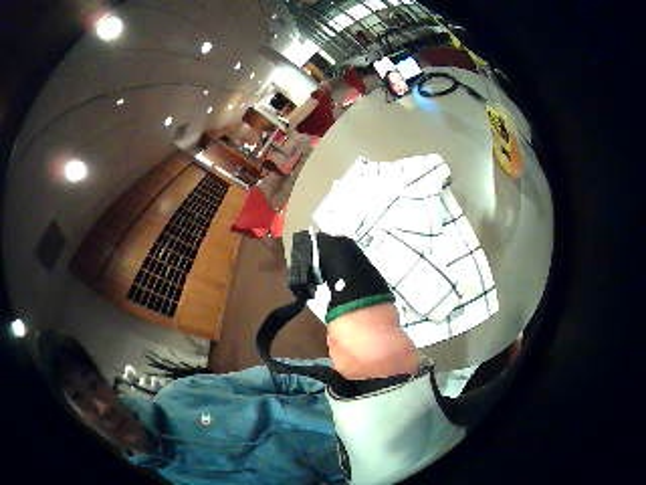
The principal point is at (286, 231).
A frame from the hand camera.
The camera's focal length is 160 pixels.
Which is the far one, the surface at (x=200, y=279) or the surface at (x=398, y=108)? Reply in plain English. -> The surface at (x=200, y=279) is further.
Which is the far one, the surface at (x=204, y=360) or the surface at (x=190, y=249)? Reply in plain English. -> The surface at (x=190, y=249) is further.
Find the distance between the surface at (x=217, y=279) and the camera. (Unit: meters) Roughly is fine. Reply in plain English. -> Roughly 2.8 meters from the viewpoint.
If you stretched a string from the surface at (x=200, y=279) straight to the surface at (x=190, y=249), how long would it be in meters? Roughly is fine. Reply in plain English. -> roughly 0.7 meters
